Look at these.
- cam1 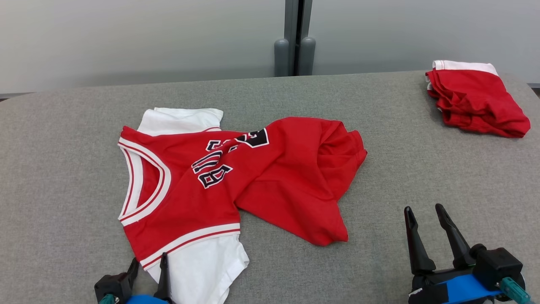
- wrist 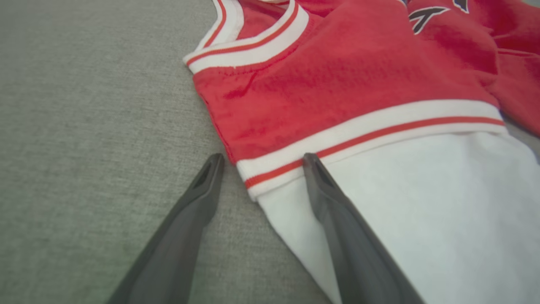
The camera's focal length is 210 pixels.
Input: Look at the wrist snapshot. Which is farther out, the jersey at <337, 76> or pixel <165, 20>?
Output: Pixel <165, 20>.
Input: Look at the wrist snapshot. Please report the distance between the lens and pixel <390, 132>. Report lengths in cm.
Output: About 11.8 cm.
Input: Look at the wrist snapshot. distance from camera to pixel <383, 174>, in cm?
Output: About 11.0 cm.
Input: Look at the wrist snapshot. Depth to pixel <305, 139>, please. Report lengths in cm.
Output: About 11.5 cm.
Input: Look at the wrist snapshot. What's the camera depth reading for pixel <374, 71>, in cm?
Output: About 12.7 cm.
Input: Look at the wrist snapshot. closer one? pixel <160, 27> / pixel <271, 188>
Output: Pixel <271, 188>.
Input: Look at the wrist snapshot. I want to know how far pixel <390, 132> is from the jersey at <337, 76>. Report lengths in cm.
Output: About 4.5 cm.
